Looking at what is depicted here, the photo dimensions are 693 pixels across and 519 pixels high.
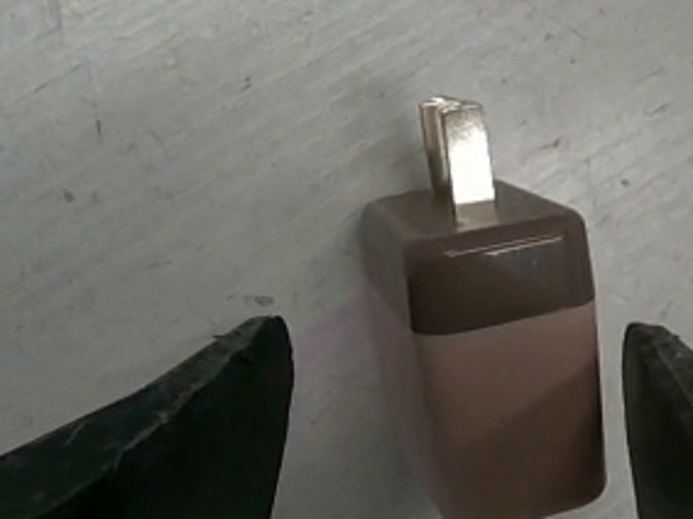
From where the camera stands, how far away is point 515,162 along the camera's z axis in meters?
0.169

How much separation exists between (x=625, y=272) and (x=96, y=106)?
97 millimetres

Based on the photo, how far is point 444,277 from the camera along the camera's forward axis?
130 mm

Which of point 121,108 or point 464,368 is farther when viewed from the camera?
point 121,108

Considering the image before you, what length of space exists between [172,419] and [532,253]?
0.175 ft

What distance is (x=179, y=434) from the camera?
4.13 inches

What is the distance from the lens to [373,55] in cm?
16.1

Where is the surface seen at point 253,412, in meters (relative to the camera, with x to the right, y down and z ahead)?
(-0.012, 0.020, 0.133)

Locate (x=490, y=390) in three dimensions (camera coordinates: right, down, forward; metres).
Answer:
(0.020, 0.018, 0.134)

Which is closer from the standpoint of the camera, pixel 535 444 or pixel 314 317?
pixel 535 444

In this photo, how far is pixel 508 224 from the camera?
0.433ft

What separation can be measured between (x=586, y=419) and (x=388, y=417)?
1.78 inches

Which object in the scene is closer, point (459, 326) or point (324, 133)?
point (459, 326)

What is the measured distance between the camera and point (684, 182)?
17.5 cm

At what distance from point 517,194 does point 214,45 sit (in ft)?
0.177

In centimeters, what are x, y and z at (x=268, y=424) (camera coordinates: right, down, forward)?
(-1.1, 2.3, 14.0)

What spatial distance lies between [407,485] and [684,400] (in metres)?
0.081

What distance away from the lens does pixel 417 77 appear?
0.535ft

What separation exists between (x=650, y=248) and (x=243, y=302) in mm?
75

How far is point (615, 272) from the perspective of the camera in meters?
0.176

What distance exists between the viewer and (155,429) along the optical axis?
10.3cm
